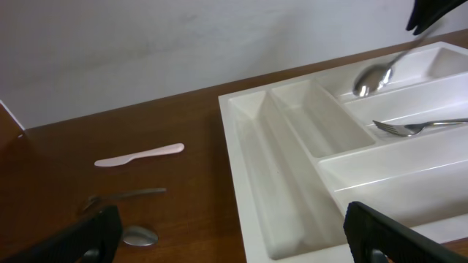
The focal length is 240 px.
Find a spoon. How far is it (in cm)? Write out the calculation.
Position in the image: (139, 237)
Opposite edges: (140, 226), (140, 245)
Apparent span = 245 - 226 = 19 px
True span ≈ 2.2 cm
Depth = focal length * true span / apparent span = 240 * 2.2 / 19 = 27.8 cm
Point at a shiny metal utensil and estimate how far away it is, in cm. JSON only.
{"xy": [408, 130], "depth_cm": 33.7}
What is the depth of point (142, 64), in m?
0.566
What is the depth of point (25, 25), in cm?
50.2
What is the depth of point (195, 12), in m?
0.518
